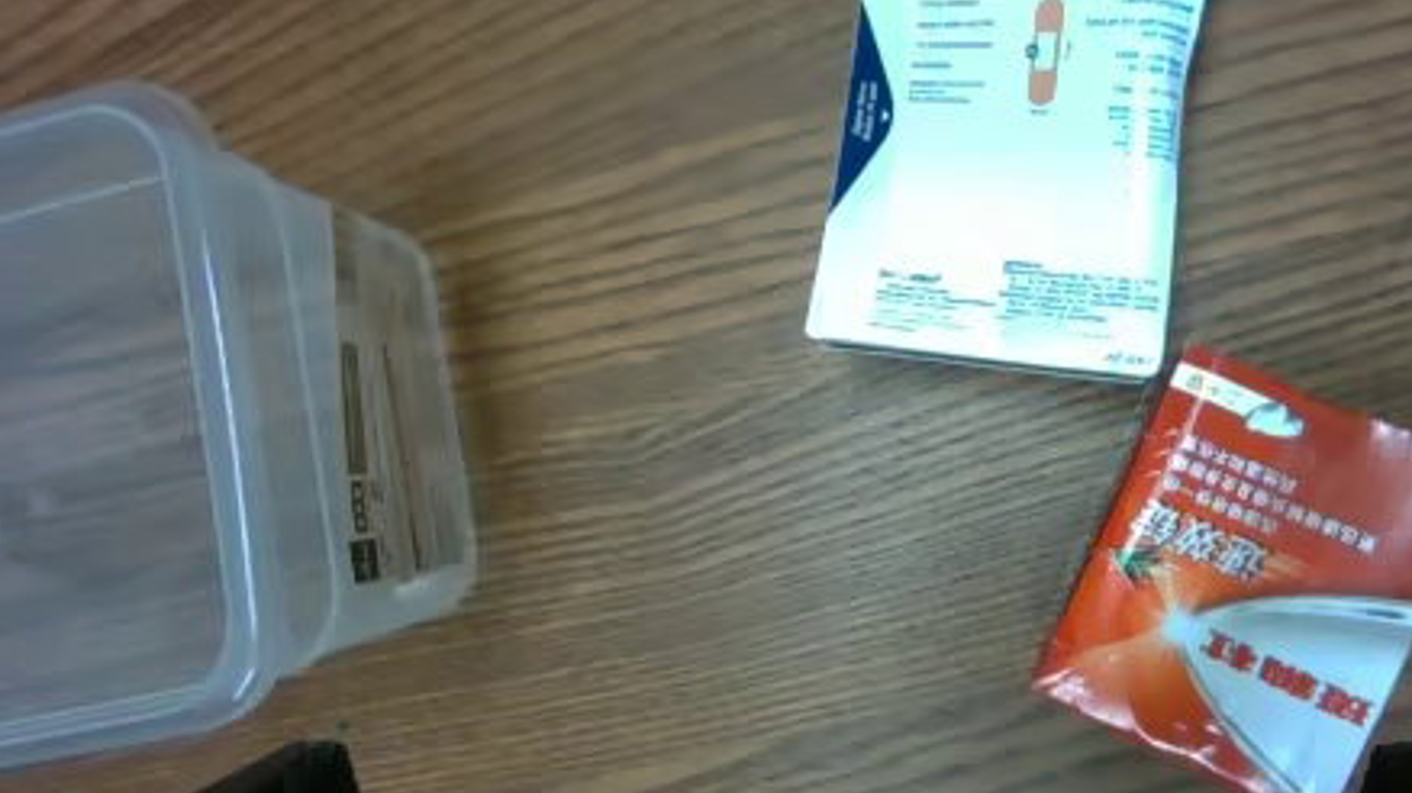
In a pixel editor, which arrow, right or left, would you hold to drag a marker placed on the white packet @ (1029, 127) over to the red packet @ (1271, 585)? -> right
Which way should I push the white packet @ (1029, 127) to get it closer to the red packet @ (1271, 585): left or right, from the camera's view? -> right
